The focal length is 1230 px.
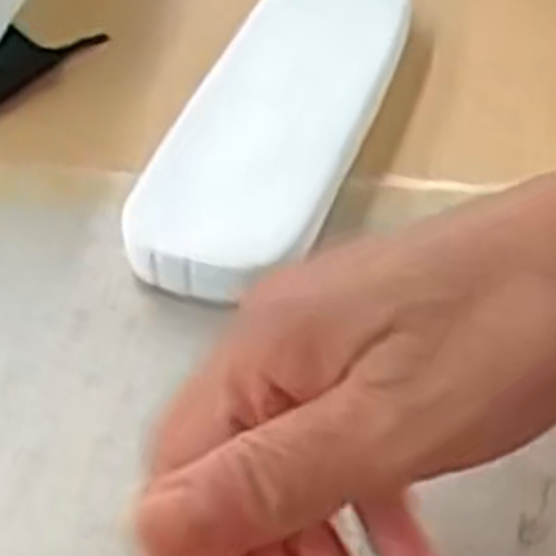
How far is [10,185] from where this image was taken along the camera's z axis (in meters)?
0.476

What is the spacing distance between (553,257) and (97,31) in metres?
0.353

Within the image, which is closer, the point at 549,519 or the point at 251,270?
the point at 549,519

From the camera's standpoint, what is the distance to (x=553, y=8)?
532mm

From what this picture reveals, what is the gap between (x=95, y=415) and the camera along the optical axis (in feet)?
1.258

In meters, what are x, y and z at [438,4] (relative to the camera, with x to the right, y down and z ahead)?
(0.070, -0.120, 0.536)

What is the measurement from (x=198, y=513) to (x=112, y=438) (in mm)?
134

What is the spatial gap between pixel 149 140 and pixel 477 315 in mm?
269

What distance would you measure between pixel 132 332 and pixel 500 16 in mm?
226

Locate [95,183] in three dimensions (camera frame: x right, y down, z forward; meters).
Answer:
(-0.069, -0.036, 0.471)

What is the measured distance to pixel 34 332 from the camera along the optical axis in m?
0.418

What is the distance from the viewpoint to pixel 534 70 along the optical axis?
49.6 centimetres

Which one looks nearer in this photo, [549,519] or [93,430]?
[549,519]

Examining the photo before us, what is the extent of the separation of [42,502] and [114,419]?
33 mm

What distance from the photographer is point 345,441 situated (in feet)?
0.809

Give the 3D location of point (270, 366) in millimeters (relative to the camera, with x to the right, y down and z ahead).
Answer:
(-2, 19, 260)

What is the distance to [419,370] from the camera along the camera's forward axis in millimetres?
245

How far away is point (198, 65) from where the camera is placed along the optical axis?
533 millimetres

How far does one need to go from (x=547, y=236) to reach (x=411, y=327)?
3.3 centimetres

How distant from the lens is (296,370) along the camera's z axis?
25.7 centimetres
